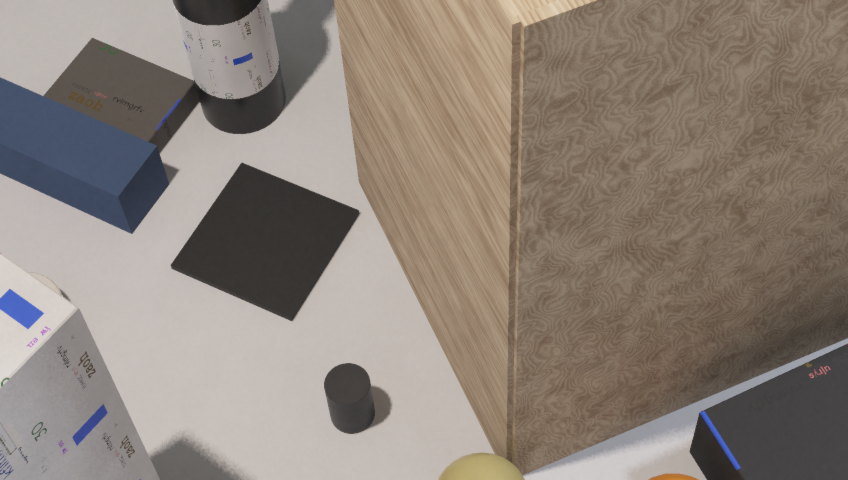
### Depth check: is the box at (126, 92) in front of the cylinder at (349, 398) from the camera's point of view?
no

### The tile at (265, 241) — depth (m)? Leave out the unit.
0.989

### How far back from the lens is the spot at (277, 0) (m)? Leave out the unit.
1.109

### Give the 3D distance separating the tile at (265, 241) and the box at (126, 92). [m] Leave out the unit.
0.153

